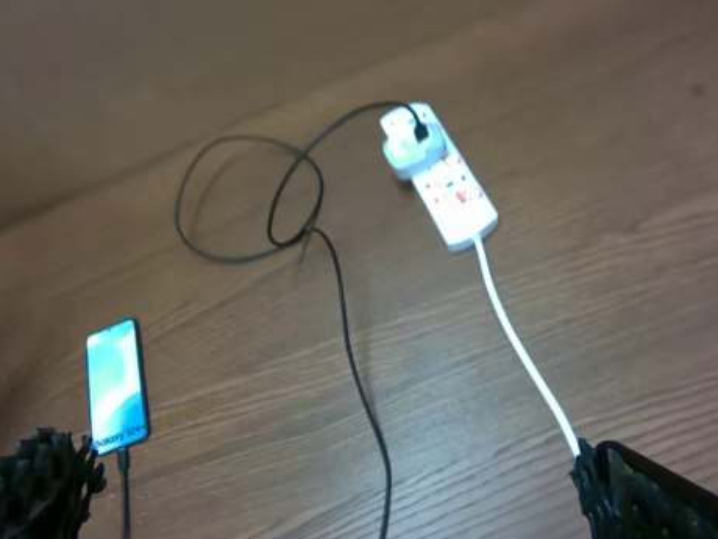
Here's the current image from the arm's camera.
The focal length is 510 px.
In the real world, how long is the phone at (117,389)?
=> 15.4 cm
Estimate the distance between the camera and the white power strip at (450,189).
=> 57.8 cm
